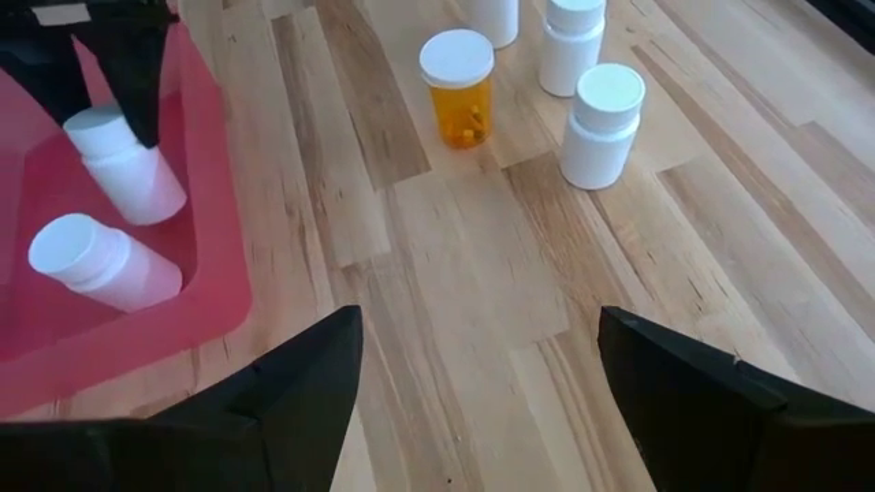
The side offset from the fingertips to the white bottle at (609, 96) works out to 8 cm right.
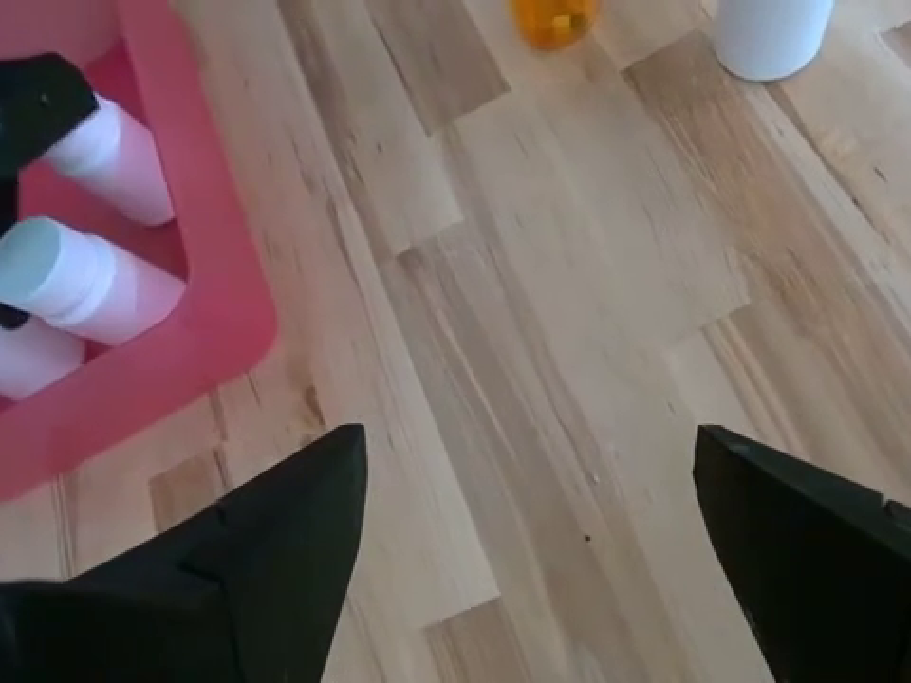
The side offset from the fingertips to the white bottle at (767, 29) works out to 9 cm right.
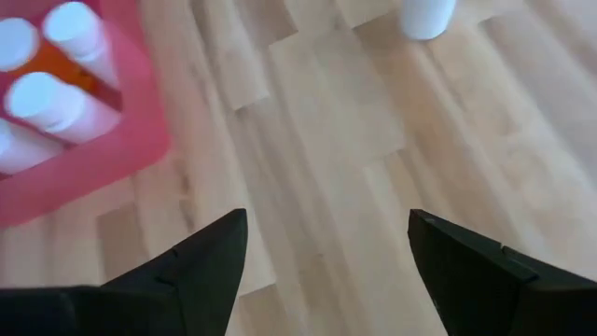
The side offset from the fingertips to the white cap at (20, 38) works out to 23 cm left.
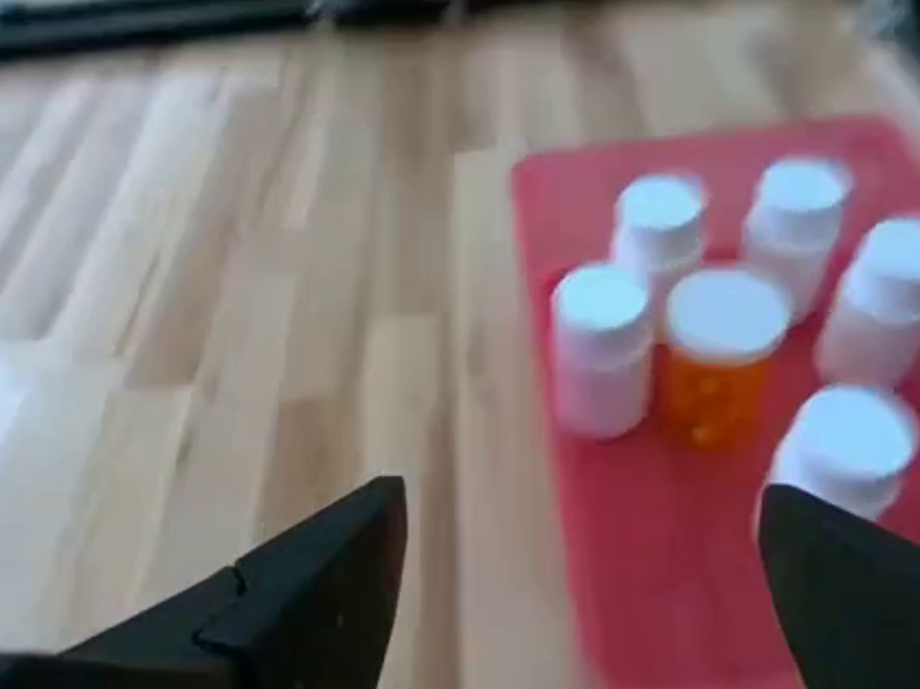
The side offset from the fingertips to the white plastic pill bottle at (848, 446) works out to 9 cm right.
